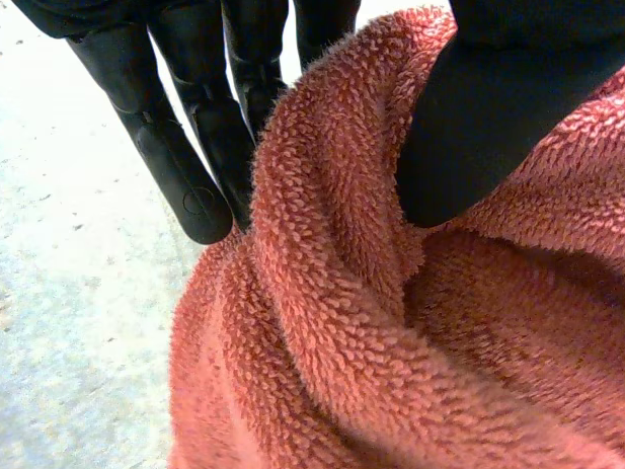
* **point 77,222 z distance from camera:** 58 centimetres
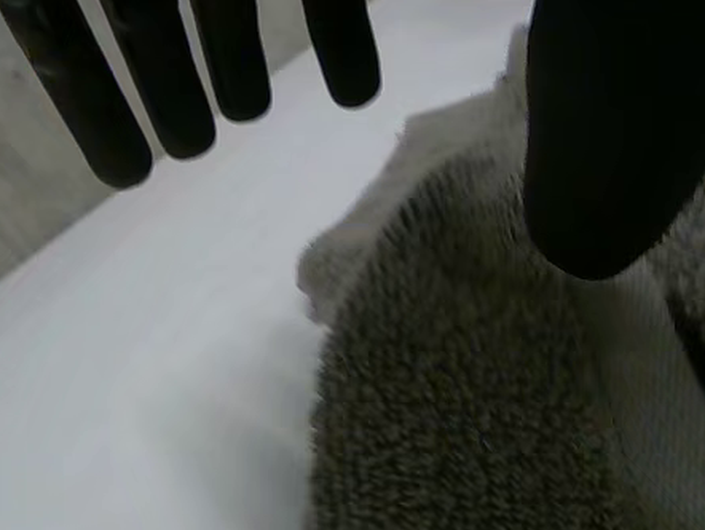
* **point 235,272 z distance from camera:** 35 centimetres
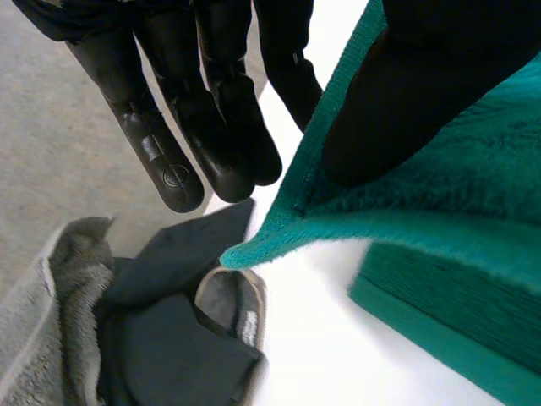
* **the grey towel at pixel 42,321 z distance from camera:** 22 centimetres
